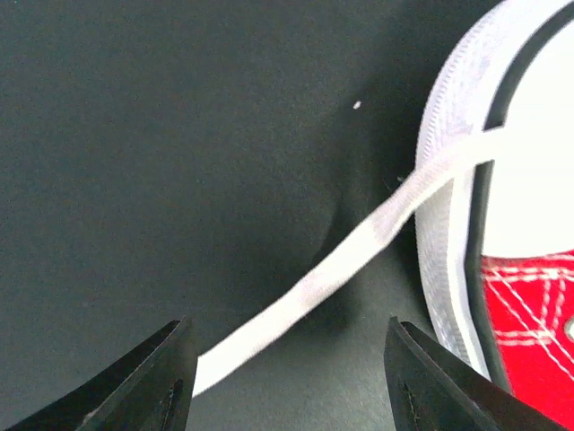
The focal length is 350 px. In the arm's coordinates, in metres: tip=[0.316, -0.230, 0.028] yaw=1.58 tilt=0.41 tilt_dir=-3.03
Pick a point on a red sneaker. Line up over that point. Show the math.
Red sneaker: pixel (529, 314)
Spot straight below the gripper: (293, 316)
Error right in the picture ~ 0.055 m
Error up in the picture ~ 0.011 m
Picture right, in the arm's axes = (cos(yaw), sin(yaw)) = (cos(1.58), sin(1.58)) = (-0.009, 1.000)
Picture up, in the arm's axes = (-sin(yaw), cos(yaw)) = (-1.000, -0.009)
Move = error right * picture right + error up * picture up = 0.055 * (-0.009, 1.000) + 0.011 * (-1.000, -0.009) = (-0.011, 0.055) m
Goal = tip + move = (0.316, -0.230) + (-0.011, 0.055) = (0.305, -0.175) m
Distance to move = sqrt((-0.011)**2 + 0.055**2) = 0.056 m
Lined up to begin with (within 0.02 m)? 0.056 >= 0.02, so no
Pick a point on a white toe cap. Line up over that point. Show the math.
White toe cap: pixel (448, 135)
Spot straight below the gripper: (293, 316)
Error right in the picture ~ 0.036 m
Error up in the picture ~ 0.052 m
Picture right, in the arm's axes = (cos(yaw), sin(yaw)) = (cos(1.58), sin(1.58)) = (-0.009, 1.000)
Picture up, in the arm's axes = (-sin(yaw), cos(yaw)) = (-1.000, -0.009)
Move = error right * picture right + error up * picture up = 0.036 * (-0.009, 1.000) + 0.052 * (-1.000, -0.009) = (-0.052, 0.036) m
Goal = tip + move = (0.316, -0.230) + (-0.052, 0.036) = (0.264, -0.194) m
Distance to move = sqrt((-0.052)**2 + 0.036**2) = 0.063 m
Lined up to begin with (within 0.02 m)? 0.063 >= 0.02, so no
